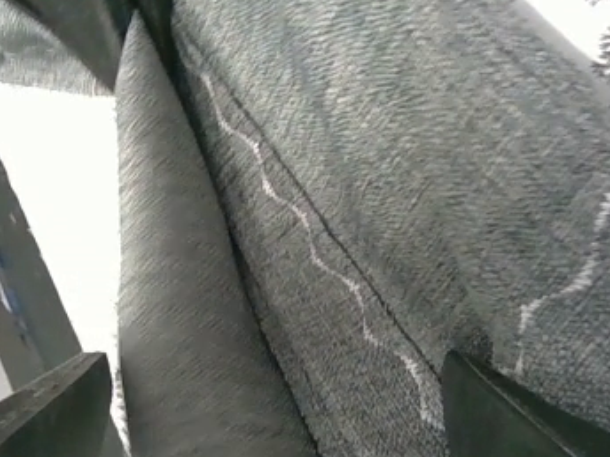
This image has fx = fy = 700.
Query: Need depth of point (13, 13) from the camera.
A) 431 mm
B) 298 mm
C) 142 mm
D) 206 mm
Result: D
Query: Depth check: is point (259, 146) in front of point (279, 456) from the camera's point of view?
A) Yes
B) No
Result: B
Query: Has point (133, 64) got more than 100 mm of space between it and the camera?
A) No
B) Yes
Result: B
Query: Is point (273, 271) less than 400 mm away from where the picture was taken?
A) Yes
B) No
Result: A
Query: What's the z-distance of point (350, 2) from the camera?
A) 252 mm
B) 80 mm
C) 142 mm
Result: C
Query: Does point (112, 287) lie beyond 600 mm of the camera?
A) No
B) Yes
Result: A
